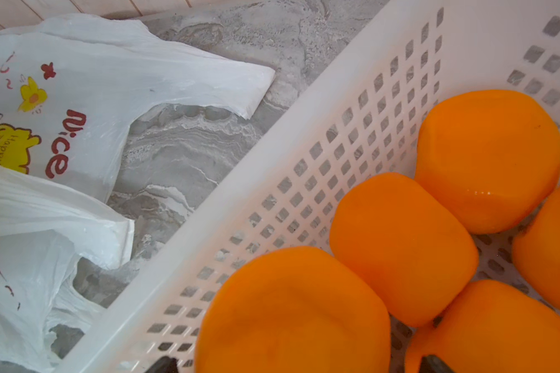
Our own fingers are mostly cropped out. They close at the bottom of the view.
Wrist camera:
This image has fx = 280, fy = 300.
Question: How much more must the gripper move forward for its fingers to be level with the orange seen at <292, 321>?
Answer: 0.007 metres.

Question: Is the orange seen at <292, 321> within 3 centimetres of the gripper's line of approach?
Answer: Yes.

